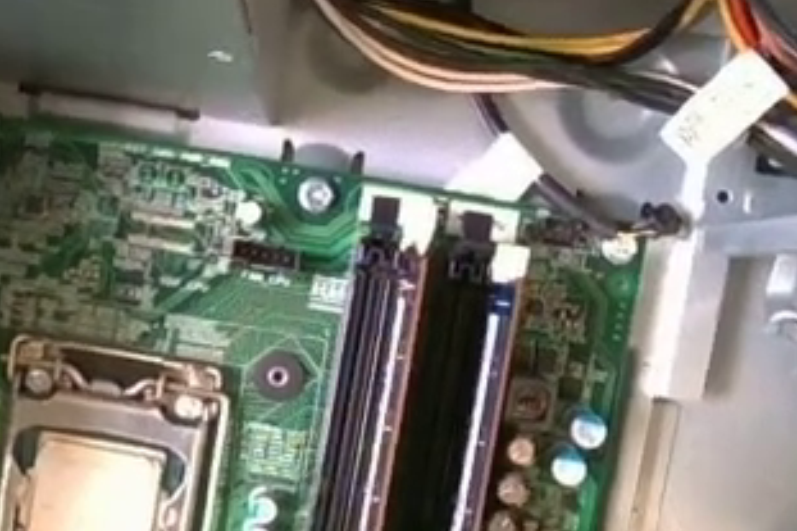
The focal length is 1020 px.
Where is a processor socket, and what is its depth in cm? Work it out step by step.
Location: (116, 434)
Edge pixels: (5, 475), (212, 505)
Size in the image = √((212 − 5)² + (505 − 475)²) = 209 px
True size ≈ 4.9 cm
Distance = focal length × true size / size in the image = 1020 × 4.9 / 209 = 23.9 cm
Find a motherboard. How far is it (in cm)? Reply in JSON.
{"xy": [42, 411], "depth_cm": 23.7}
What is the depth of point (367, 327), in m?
0.235
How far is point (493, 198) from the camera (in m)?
0.240
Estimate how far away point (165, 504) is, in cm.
23.7
